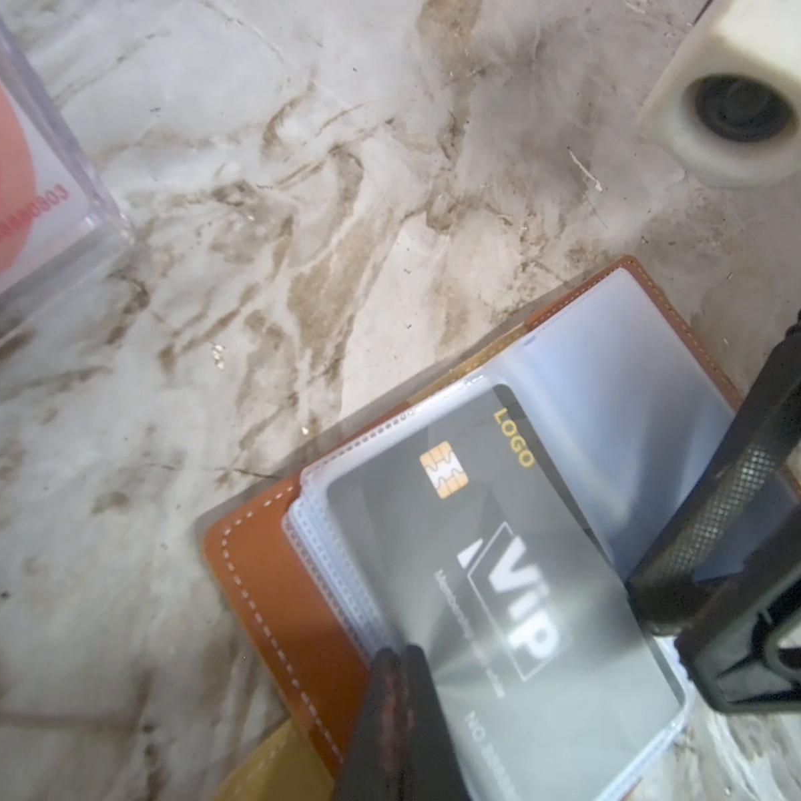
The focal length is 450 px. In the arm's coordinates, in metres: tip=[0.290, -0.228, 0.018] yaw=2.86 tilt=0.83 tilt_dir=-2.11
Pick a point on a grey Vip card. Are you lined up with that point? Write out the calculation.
Grey Vip card: at (493, 582)
Spot straight below the gripper: (382, 674)
Offset right in the image ≈ 0.023 m
Offset up in the image ≈ 0.018 m
Image right, in the arm's axes = (cos(yaw), sin(yaw)) = (cos(2.86), sin(2.86)) = (-0.961, 0.278)
Image up, in the arm's axes = (-sin(yaw), cos(yaw)) = (-0.278, -0.961)
Move = offset right × image right + offset up × image up = 0.023 × (-0.961, 0.278) + 0.018 × (-0.278, -0.961) = (-0.027, -0.011) m
Goal = tip + move = (0.290, -0.228) + (-0.027, -0.011) = (0.263, -0.239) m
Distance to move = √((-0.027)² + (-0.011)²) = 0.029 m
Lined up (within 0.02 m)? 0.029 ≥ 0.02, so no
